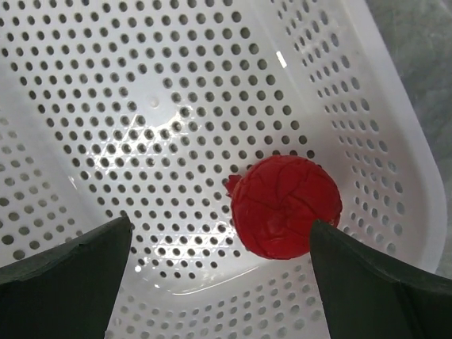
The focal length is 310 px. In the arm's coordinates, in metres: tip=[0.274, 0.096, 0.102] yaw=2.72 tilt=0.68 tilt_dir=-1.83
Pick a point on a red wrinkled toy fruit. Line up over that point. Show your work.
Red wrinkled toy fruit: at (285, 192)
Where the gripper would land: (230, 204)
Offset right in the picture ≈ 0.033 m
Offset up in the picture ≈ 0.012 m
Picture right, in the arm's axes = (cos(yaw), sin(yaw)) = (cos(2.72), sin(2.72)) = (-0.912, 0.409)
Picture up, in the arm's axes = (-sin(yaw), cos(yaw)) = (-0.409, -0.912)
Move = offset right × picture right + offset up × picture up = 0.033 × (-0.912, 0.409) + 0.012 × (-0.409, -0.912) = (-0.035, 0.003) m
Target = tip + move = (0.274, 0.096) + (-0.035, 0.003) = (0.239, 0.099) m
Distance to move = √((-0.035)² + 0.003²) = 0.035 m
Already lined up (within 0.02 m)? 0.035 ≥ 0.02, so no
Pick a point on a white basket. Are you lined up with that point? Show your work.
White basket: at (82, 140)
Where the gripper would land: (230, 204)
Offset right in the picture ≈ -0.120 m
Offset up in the picture ≈ 0.036 m
Picture right, in the arm's axes = (cos(yaw), sin(yaw)) = (cos(2.72), sin(2.72)) = (-0.912, 0.409)
Picture up, in the arm's axes = (-sin(yaw), cos(yaw)) = (-0.409, -0.912)
Move = offset right × picture right + offset up × picture up = -0.120 × (-0.912, 0.409) + 0.036 × (-0.409, -0.912) = (0.095, -0.082) m
Target = tip + move = (0.274, 0.096) + (0.095, -0.082) = (0.369, 0.014) m
Distance to move = √(0.095² + (-0.082)²) = 0.125 m
Lined up (within 0.02 m)? 0.125 ≥ 0.02, so no
